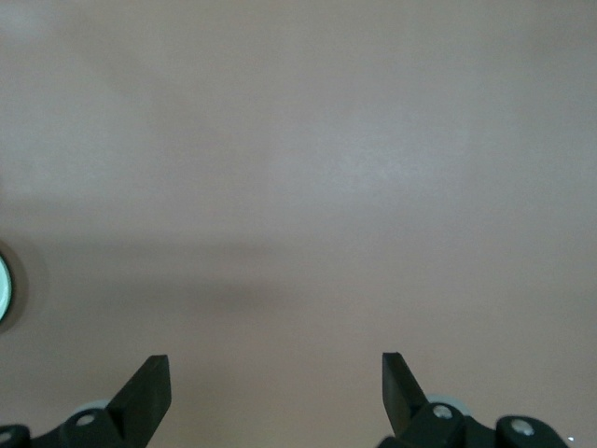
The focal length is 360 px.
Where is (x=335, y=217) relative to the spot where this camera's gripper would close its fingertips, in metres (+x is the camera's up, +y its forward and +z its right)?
(0.073, 0.458, 0.070)

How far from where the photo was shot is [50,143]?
61.9 cm

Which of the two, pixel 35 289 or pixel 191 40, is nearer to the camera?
pixel 191 40

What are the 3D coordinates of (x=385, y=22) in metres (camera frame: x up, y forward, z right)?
(0.335, 0.593, 0.141)

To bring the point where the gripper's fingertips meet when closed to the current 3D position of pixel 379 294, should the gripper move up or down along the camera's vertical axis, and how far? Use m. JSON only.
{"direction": "down", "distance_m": 0.061}

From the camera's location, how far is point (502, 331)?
2.076 feet

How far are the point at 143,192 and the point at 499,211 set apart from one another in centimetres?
61.5

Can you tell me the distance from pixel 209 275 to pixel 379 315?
0.306 meters

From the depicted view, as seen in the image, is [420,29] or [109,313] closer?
[420,29]

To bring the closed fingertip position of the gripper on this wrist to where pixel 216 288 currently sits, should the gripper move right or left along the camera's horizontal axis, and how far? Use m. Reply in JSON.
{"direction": "left", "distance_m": 0.137}

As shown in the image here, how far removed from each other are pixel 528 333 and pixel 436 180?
31.9 centimetres

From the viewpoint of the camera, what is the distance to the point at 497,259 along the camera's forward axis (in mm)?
623

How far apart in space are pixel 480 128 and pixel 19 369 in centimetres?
92.4

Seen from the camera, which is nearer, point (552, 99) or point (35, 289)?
point (552, 99)

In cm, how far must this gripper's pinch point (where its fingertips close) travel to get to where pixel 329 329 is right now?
49.3

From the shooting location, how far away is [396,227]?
2.037 ft

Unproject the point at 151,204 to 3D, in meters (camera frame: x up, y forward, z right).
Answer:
(0.036, 0.625, -0.259)

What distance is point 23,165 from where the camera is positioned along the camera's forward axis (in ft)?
2.043

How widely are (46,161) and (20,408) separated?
0.456 m

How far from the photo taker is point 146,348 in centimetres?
64.6

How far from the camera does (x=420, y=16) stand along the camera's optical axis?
59.1cm

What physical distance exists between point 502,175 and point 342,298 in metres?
0.345

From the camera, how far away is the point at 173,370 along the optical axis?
25.50 inches

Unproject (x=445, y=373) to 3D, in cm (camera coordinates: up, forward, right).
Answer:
(-26.5, 64.1, 25.9)

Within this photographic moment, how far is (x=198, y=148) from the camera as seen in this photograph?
61.6 centimetres
